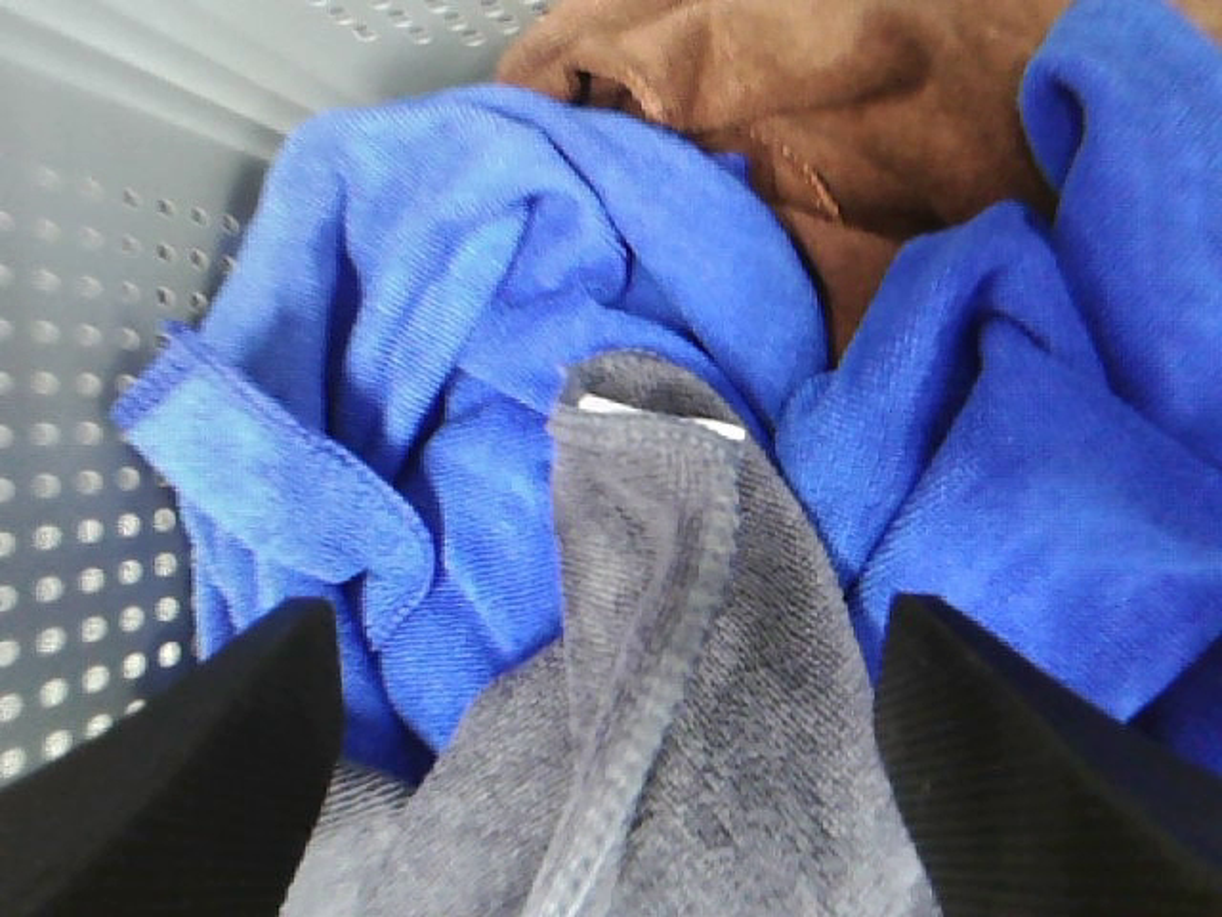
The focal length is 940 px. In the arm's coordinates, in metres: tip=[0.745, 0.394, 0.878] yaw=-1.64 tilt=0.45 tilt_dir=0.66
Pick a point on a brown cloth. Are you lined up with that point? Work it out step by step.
Brown cloth: pixel (841, 98)
Where the gripper would land: (636, 635)
Offset right in the image ≈ 0.021 m
Offset up in the image ≈ 0.103 m
Image right, in the arm's axes = (cos(yaw), sin(yaw)) = (cos(-1.64), sin(-1.64)) = (-0.069, -0.998)
Image up, in the arm's axes = (-sin(yaw), cos(yaw)) = (0.998, -0.069)
Move = offset right · image right + offset up · image up = 0.021 · (-0.069, -0.998) + 0.103 · (0.998, -0.069) = (0.101, -0.028) m
New position = tip + move = (0.745, 0.394) + (0.101, -0.028) = (0.846, 0.366) m
Distance to move = √(0.101² + (-0.028)²) = 0.105 m
Lined up (within 0.02 m)? 0.105 ≥ 0.02, so no
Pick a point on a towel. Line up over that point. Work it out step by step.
Towel: pixel (669, 652)
Where the gripper would land: (636, 635)
Offset right in the image ≈ 0.005 m
Offset up in the image ≈ -0.001 m
Image right, in the arm's axes = (cos(yaw), sin(yaw)) = (cos(-1.64), sin(-1.64)) = (-0.069, -0.998)
Image up, in the arm's axes = (-sin(yaw), cos(yaw)) = (0.998, -0.069)
Move = offset right · image right + offset up · image up = 0.005 · (-0.069, -0.998) + (-0.001) · (0.998, -0.069) = (-0.001, -0.005) m
New position = tip + move = (0.745, 0.394) + (-0.001, -0.005) = (0.744, 0.389) m
Distance to move = √((-0.001)² + (-0.005)²) = 0.005 m
Lined up to begin with (within 0.02 m)? 0.005 < 0.02, so yes
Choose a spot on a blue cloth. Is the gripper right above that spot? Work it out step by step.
Blue cloth: pixel (442, 289)
Where the gripper would land: (636, 635)
Offset right in the image ≈ -0.060 m
Offset up in the image ≈ 0.056 m
Image right, in the arm's axes = (cos(yaw), sin(yaw)) = (cos(-1.64), sin(-1.64)) = (-0.069, -0.998)
Image up, in the arm's axes = (-sin(yaw), cos(yaw)) = (0.998, -0.069)
Move = offset right · image right + offset up · image up = -0.060 · (-0.069, -0.998) + 0.056 · (0.998, -0.069) = (0.060, 0.056) m
New position = tip + move = (0.745, 0.394) + (0.060, 0.056) = (0.805, 0.450) m
Distance to move = √(0.060² + 0.056²) = 0.082 m
Lined up (within 0.02 m)? 0.082 ≥ 0.02, so no
